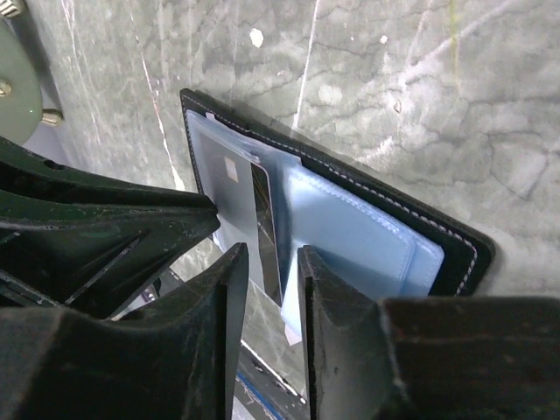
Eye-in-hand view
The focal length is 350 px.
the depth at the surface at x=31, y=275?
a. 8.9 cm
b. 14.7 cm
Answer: b. 14.7 cm
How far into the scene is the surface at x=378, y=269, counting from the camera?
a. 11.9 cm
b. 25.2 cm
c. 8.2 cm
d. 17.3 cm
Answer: a. 11.9 cm
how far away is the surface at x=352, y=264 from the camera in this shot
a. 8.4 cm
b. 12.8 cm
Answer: b. 12.8 cm
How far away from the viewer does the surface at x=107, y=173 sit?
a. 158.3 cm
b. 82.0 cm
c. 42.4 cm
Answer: c. 42.4 cm
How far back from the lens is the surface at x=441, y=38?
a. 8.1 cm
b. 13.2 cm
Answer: a. 8.1 cm
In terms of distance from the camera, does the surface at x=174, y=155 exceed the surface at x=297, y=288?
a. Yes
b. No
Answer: a. Yes
